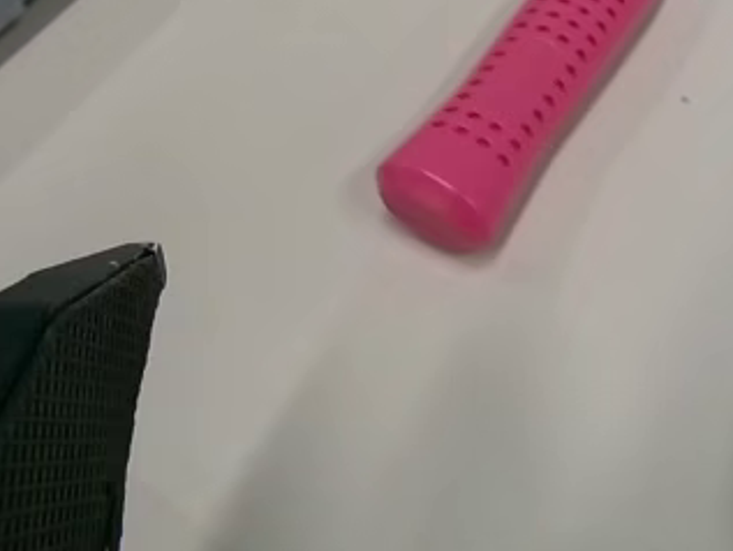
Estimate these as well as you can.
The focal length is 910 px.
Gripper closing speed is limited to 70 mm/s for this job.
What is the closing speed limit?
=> 70 mm/s
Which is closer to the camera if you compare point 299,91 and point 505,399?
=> Point 505,399
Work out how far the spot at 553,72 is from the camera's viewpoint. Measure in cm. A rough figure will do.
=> 16 centimetres
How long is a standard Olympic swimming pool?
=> A standard Olympic swimming pool is 50 metres long.
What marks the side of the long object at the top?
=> It has rows of small, dark oval dots or dimples.
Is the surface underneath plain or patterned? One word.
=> Plain
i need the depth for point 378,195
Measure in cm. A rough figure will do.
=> 16 centimetres
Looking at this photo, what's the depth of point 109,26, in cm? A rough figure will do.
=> 19 centimetres
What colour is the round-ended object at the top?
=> Bright pink
